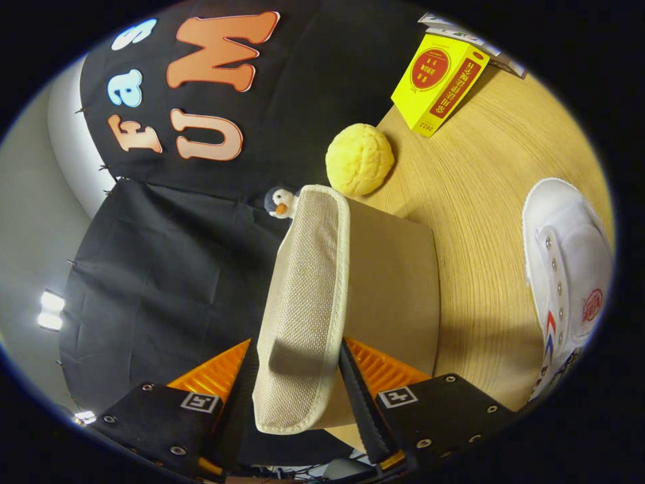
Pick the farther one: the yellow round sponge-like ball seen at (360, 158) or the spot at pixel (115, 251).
The spot at pixel (115, 251)
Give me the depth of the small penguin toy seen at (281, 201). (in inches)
24.0 inches
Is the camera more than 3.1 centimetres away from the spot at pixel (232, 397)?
Yes
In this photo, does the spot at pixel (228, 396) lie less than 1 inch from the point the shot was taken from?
No
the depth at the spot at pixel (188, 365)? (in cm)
66.2 centimetres
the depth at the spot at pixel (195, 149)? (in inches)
28.8 inches
